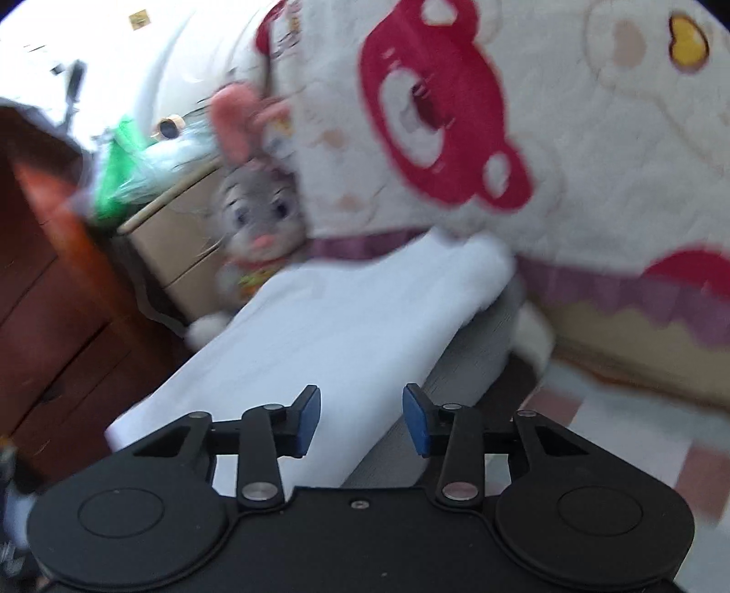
Out of the spot at pixel (516,184) and the spot at pixel (262,458), closest to the camera is the spot at pixel (262,458).
Out of the spot at pixel (292,432) and the spot at pixel (223,547), closest to the camera is the spot at pixel (223,547).
Out of the spot at pixel (185,118) and the spot at pixel (283,42), closest to the camera is the spot at pixel (283,42).
The distance of the spot at pixel (223,547) from the spot at pixel (283,42) is about 57cm.
A string stretched from the spot at pixel (249,254) to the spot at pixel (262,458) would measure 50cm.
The distance between the camera and the spot at pixel (249,254) comes out to 52cm.
The real-world distance between the spot at pixel (516,184) and the spot at pixel (292,432) is approximately 28cm.
